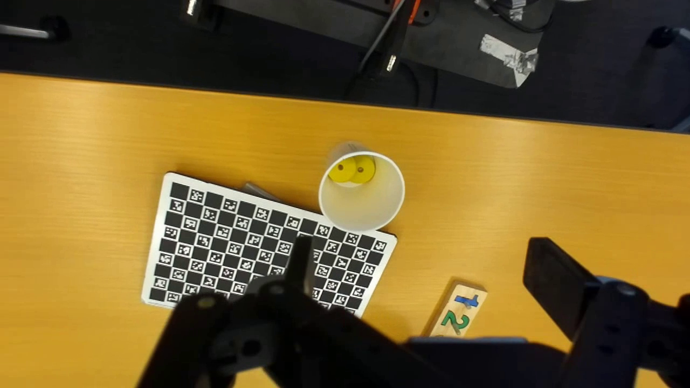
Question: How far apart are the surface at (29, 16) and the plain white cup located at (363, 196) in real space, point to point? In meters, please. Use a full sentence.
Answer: Going straight from the surface at (29, 16) to the plain white cup located at (363, 196) covers 1.376 meters.

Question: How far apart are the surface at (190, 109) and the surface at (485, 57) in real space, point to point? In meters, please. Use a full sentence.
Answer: Going straight from the surface at (190, 109) to the surface at (485, 57) covers 0.378 meters.

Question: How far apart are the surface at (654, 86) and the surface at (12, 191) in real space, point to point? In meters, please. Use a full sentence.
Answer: Going straight from the surface at (654, 86) to the surface at (12, 191) covers 1.978 meters.

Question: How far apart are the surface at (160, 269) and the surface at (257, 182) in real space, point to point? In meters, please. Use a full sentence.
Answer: Going straight from the surface at (160, 269) to the surface at (257, 182) covers 0.174 meters.

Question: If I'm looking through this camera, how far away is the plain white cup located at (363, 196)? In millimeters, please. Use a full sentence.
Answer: The estimated depth of the plain white cup located at (363, 196) from the camera is 477 millimeters.

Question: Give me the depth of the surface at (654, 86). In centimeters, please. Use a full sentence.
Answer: In this image, the depth of the surface at (654, 86) is roughly 154.9 centimeters.

